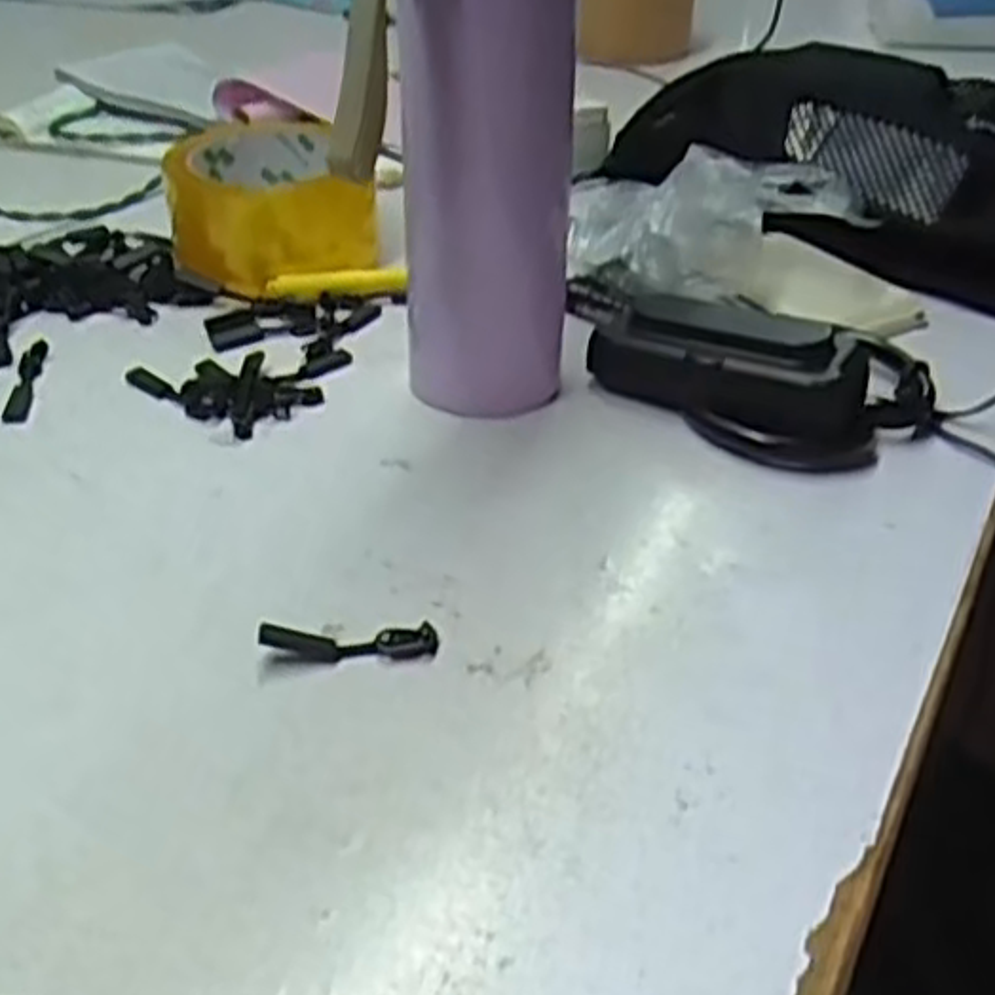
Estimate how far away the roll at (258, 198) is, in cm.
56.8
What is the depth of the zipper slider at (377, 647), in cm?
35.1
